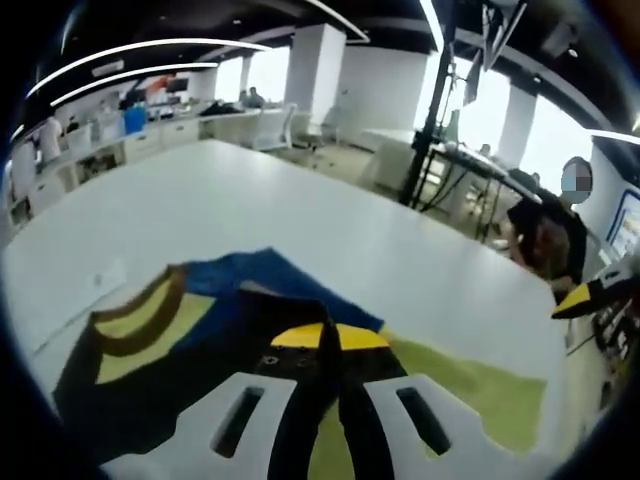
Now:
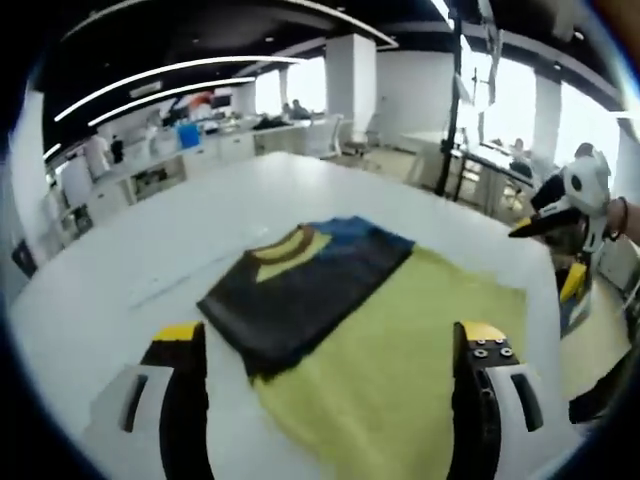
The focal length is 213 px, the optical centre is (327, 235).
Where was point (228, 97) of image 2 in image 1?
[185, 81]
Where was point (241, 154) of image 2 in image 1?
[183, 142]
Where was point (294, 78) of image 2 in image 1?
[256, 66]
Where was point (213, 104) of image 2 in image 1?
[169, 88]
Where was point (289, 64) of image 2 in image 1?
[255, 51]
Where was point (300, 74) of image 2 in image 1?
[263, 62]
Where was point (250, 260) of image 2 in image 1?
[92, 338]
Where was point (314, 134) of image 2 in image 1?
[265, 123]
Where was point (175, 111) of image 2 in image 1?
[132, 94]
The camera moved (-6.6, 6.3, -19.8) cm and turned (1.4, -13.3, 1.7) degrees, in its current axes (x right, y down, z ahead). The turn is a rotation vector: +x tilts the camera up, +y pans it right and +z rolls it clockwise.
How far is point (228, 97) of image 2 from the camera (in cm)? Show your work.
Same point in image 1: (185, 81)
Lens distortion: too large to triangulate
Depth ≈ 390.8 cm
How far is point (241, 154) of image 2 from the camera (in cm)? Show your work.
Same point in image 1: (183, 142)
Lens distortion: too large to triangulate
Depth ≈ 206.2 cm
